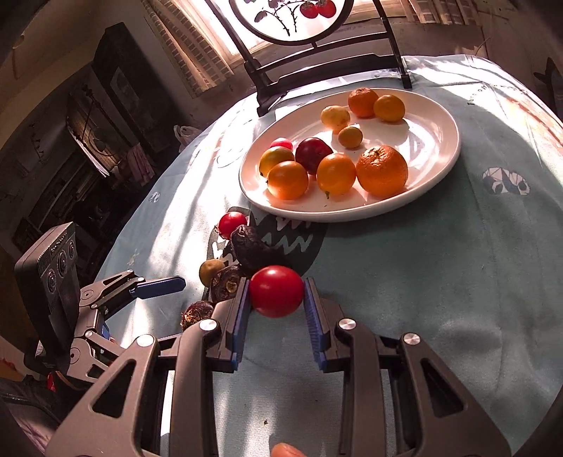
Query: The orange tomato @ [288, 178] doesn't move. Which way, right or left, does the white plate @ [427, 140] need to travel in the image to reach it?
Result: left
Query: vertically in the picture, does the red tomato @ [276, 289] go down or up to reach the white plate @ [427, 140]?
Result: up
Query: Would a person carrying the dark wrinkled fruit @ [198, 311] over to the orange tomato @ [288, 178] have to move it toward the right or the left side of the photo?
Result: right
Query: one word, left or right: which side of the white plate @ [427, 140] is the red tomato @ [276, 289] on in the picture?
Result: left
